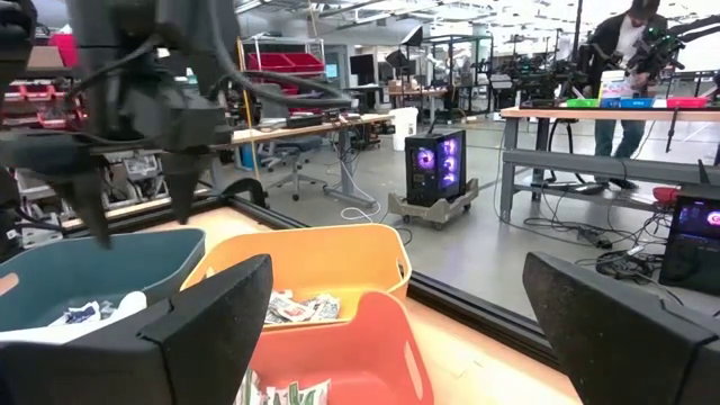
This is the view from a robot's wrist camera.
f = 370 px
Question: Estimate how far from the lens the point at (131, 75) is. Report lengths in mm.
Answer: 279 mm

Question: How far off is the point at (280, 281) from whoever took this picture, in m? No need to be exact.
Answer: 0.44 m

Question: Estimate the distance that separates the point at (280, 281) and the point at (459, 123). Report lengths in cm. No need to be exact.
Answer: 427 cm

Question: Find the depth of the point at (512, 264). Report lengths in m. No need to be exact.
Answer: 1.78 m

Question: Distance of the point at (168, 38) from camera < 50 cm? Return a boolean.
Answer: true

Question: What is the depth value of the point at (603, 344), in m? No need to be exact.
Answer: 0.08 m

